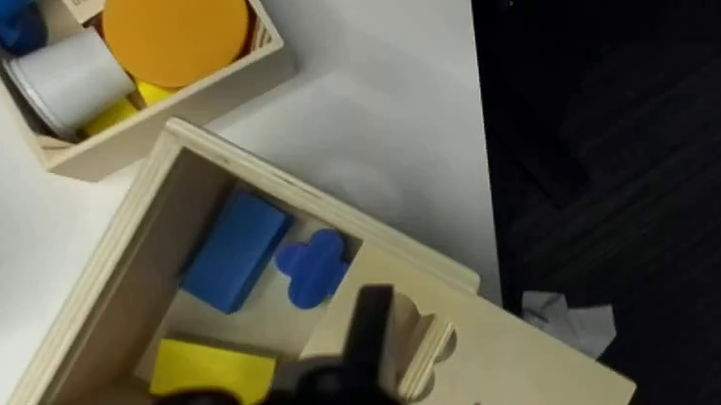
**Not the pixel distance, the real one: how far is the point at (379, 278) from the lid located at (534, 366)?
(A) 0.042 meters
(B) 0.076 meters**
B

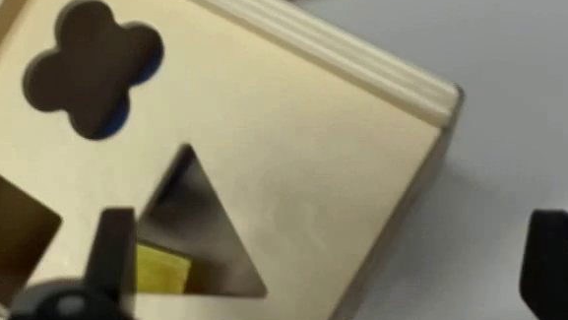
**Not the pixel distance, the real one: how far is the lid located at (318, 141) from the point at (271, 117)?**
0.014 meters

